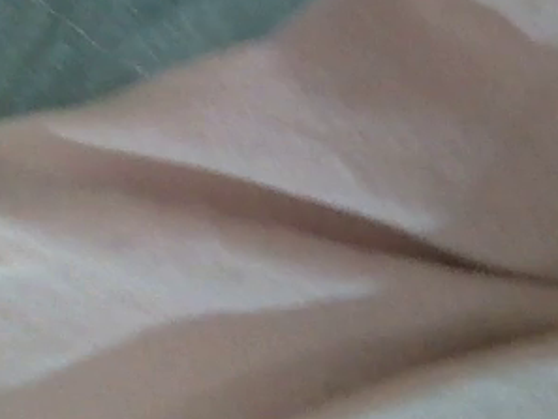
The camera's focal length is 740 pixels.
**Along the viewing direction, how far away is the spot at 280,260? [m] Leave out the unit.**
0.166

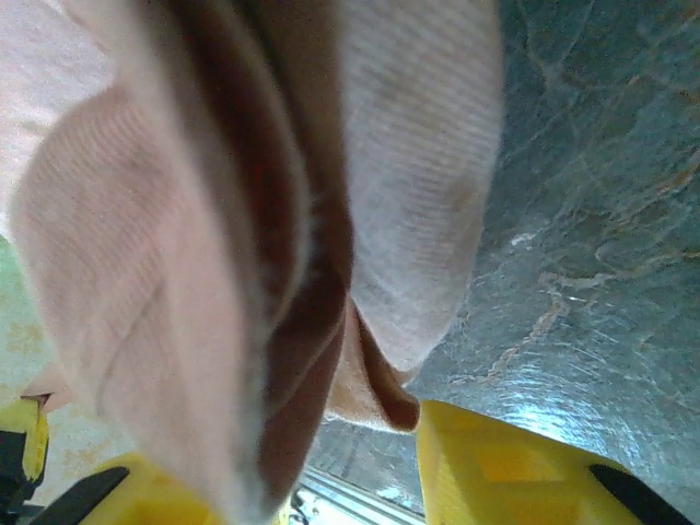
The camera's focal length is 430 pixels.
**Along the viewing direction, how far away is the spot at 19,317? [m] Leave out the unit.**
0.672

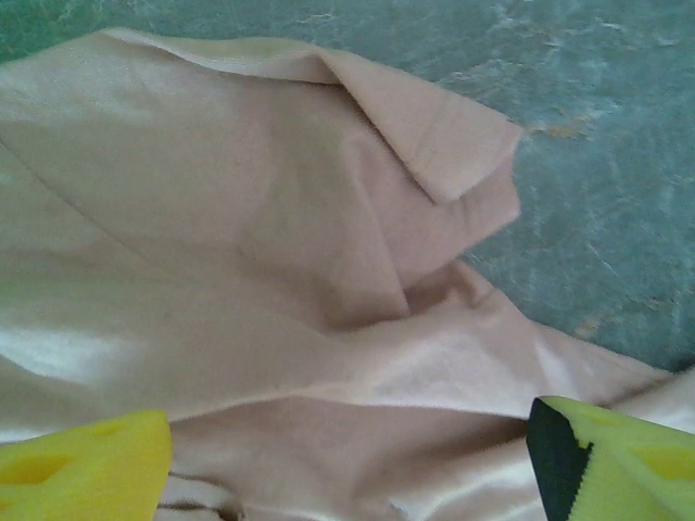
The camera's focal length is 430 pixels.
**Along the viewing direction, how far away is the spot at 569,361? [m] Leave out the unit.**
0.204

